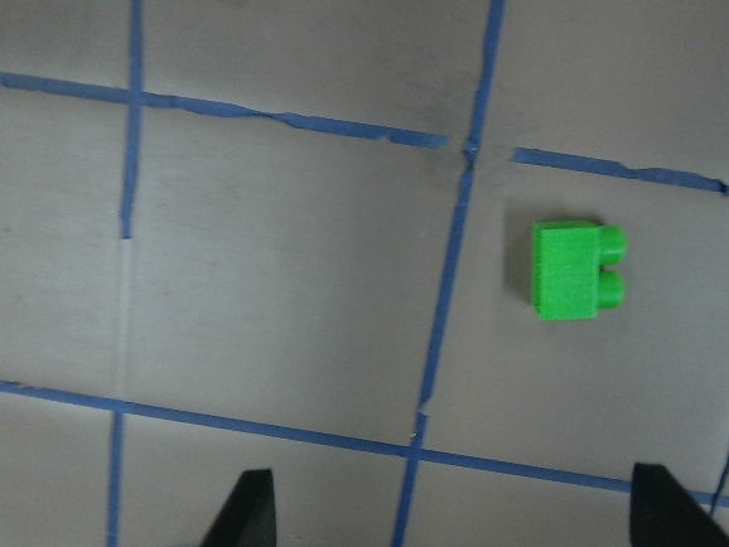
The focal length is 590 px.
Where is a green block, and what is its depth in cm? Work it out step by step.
Position in the image: (573, 287)
Opposite edges: (579, 221), (579, 318)
Apparent span = 318 − 221 = 97 px
Real span ≈ 6.5 cm
Distance = focal length × real span ÷ apparent span = 590 × 6.5 ÷ 97 = 39.5 cm
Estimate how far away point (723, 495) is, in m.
0.460
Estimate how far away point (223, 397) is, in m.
0.461
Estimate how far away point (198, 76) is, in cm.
40.1
